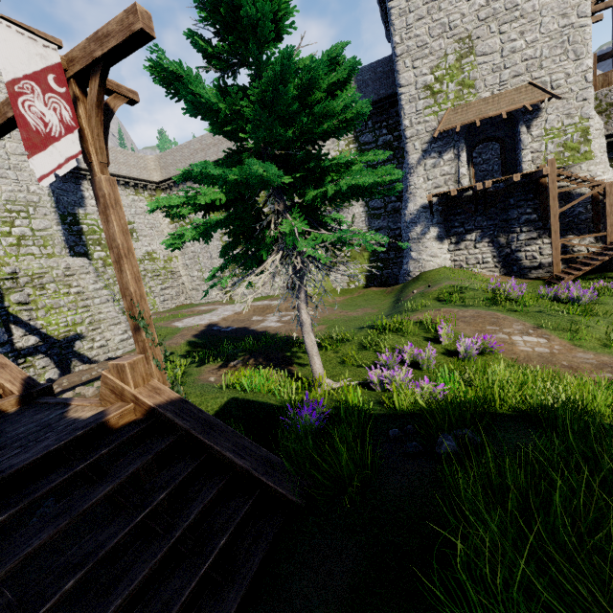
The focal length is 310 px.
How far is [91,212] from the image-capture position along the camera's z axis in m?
26.1

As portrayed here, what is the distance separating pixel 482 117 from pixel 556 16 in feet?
18.5

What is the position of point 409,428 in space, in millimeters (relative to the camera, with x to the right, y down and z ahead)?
(1422, 1687, 4234)

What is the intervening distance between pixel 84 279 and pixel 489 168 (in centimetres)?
3031

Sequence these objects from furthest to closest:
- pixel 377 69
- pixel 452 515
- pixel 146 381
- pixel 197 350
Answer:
pixel 377 69, pixel 197 350, pixel 146 381, pixel 452 515

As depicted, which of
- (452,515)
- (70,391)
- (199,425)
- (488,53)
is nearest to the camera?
(452,515)

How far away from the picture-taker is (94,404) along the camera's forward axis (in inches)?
174

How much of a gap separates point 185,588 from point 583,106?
2526 centimetres

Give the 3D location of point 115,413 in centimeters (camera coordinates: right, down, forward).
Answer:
(-236, 132, 379)

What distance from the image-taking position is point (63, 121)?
4465mm

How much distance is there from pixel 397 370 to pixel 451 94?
66.4 feet

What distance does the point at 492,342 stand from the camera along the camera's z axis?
332 inches

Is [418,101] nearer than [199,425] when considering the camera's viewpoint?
No

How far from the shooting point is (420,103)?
19625 millimetres

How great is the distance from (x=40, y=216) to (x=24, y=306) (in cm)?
485

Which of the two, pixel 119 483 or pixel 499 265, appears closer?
pixel 119 483

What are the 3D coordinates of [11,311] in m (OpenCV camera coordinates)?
(-13.03, 0.23, 13.56)

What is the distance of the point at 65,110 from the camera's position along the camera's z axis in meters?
4.50

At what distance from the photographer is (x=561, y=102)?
1705 cm

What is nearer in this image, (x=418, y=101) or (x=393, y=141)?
(x=418, y=101)

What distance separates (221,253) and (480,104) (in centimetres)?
1917

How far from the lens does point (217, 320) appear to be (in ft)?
70.5

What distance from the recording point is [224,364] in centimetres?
1039
